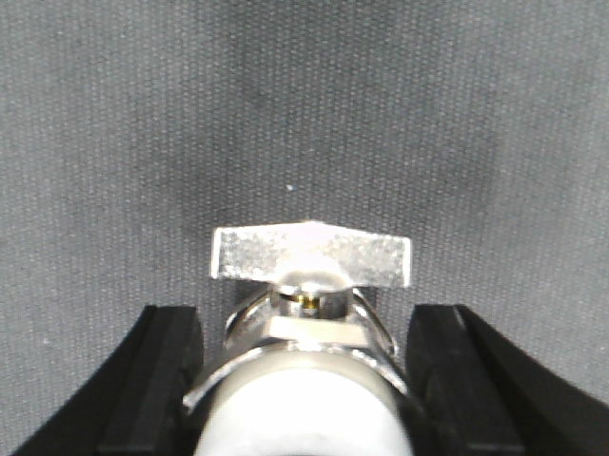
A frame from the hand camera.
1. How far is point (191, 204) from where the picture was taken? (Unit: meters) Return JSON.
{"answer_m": 0.158}
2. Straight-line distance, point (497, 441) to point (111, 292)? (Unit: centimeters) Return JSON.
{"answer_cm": 13.4}
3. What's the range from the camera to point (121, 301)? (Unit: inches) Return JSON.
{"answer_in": 6.5}
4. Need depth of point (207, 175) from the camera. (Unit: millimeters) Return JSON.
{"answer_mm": 156}
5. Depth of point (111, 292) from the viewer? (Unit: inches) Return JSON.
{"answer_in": 6.5}
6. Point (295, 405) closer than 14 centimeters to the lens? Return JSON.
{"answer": true}
